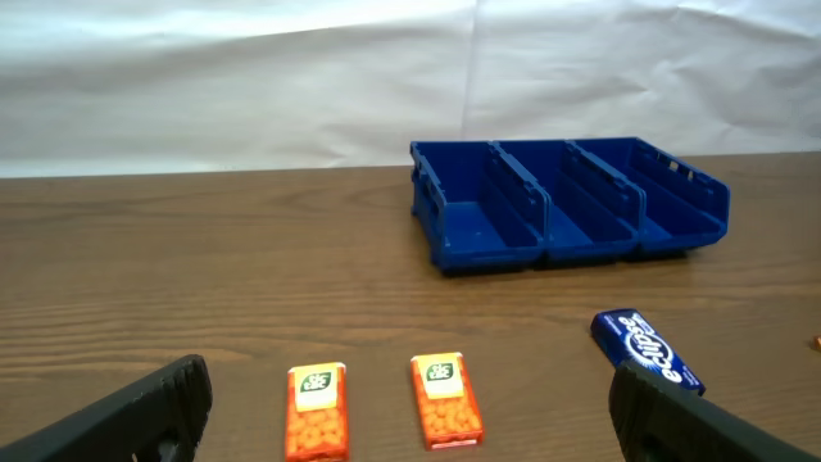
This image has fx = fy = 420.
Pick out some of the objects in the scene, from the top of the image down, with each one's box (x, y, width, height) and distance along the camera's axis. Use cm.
blue plastic bin: [575, 137, 155, 117], 45.1 cm
blue plastic bin: [493, 140, 151, 122], 45.7 cm
blue plastic bin: [410, 142, 135, 129], 51.3 cm
blue gum pack: [590, 309, 116, 86], 31.0 cm
orange tic tac box: [410, 353, 74, 96], 26.5 cm
orange tic tac box: [285, 362, 64, 100], 25.1 cm

